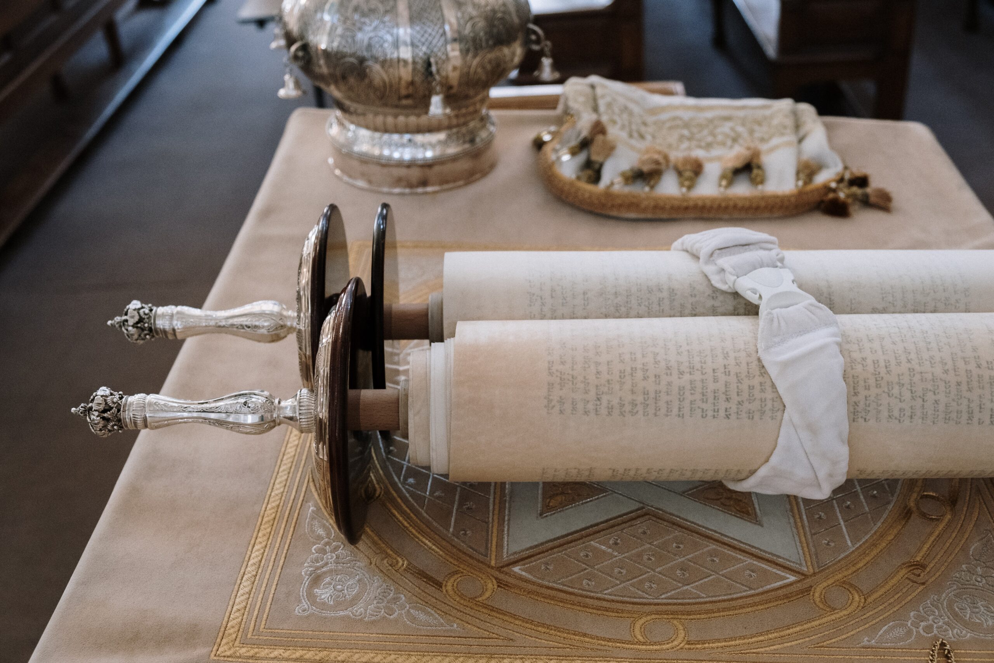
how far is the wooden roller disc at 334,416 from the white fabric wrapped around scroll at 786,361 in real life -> The vector from the white fabric wrapped around scroll at 786,361 to the wooden roller disc at 334,416 has a length of 38.2 centimetres.
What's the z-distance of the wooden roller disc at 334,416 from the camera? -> The wooden roller disc at 334,416 has a depth from the camera of 107.2 centimetres.
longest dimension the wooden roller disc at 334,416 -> The overall length of the wooden roller disc at 334,416 works out to 21.0 centimetres.
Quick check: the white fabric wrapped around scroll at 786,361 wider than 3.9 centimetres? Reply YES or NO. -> YES
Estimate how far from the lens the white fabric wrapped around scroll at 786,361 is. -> The white fabric wrapped around scroll at 786,361 appears at a camera distance of 113.1 centimetres.
